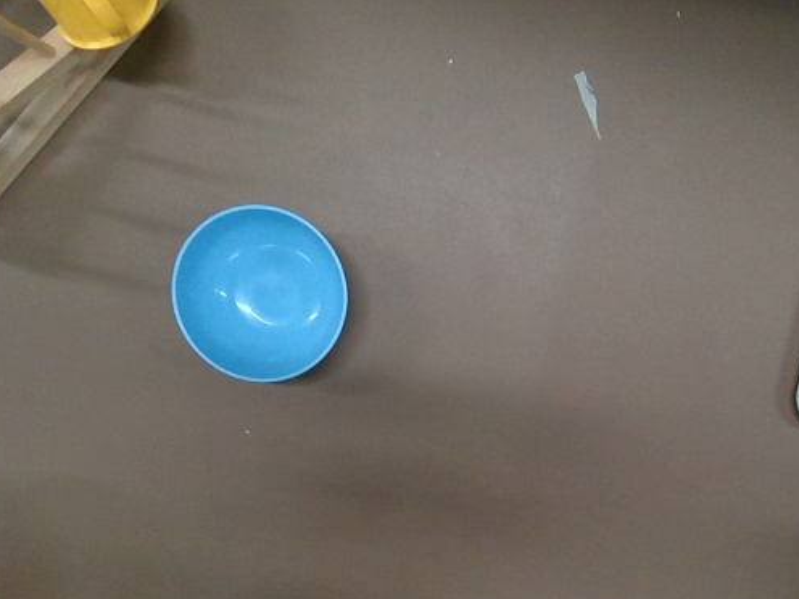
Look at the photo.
> Could the gripper sweep through the whole right half of the photo and hit the blue bowl at 260,287?
no
> Looking at this photo's reflection in a mirror, which side of the picture is the blue bowl at 260,287 on, left or right?
right
